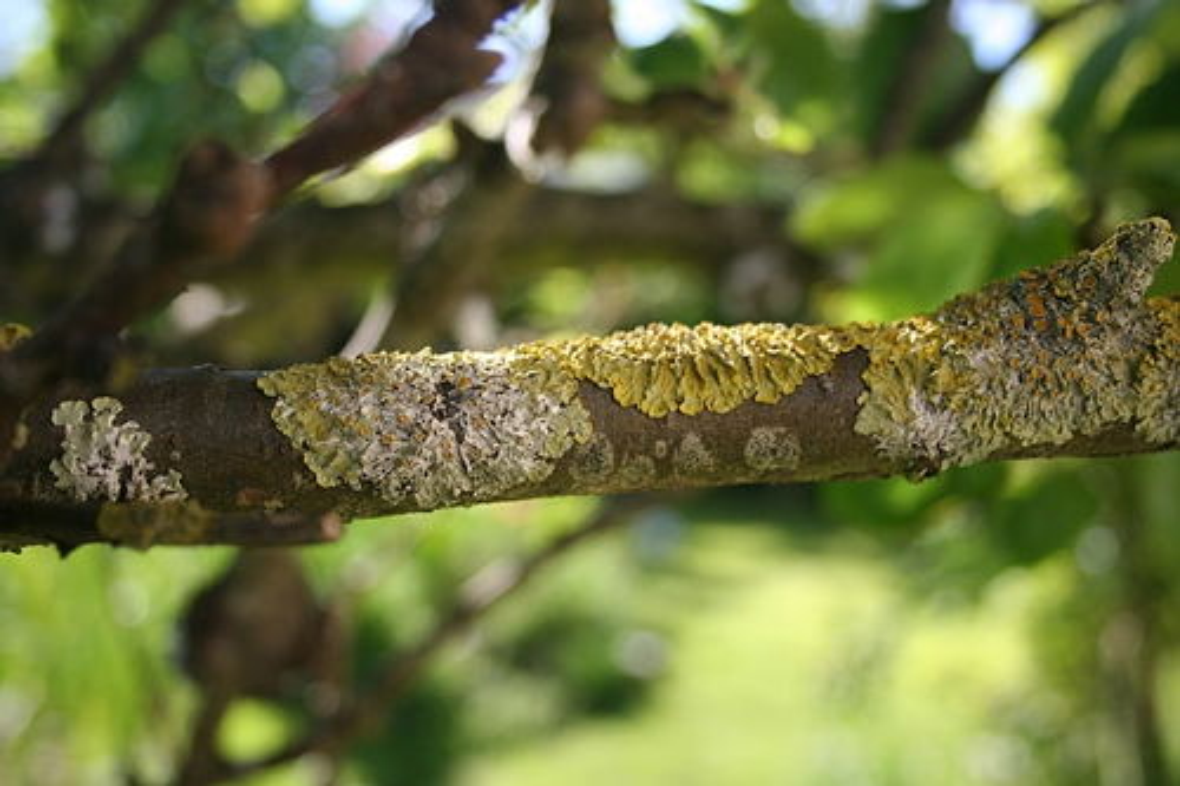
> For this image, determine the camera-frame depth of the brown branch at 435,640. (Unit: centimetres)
72.5
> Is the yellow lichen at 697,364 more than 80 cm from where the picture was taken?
no
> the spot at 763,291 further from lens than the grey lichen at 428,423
yes
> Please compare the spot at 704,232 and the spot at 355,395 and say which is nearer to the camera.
spot at 355,395
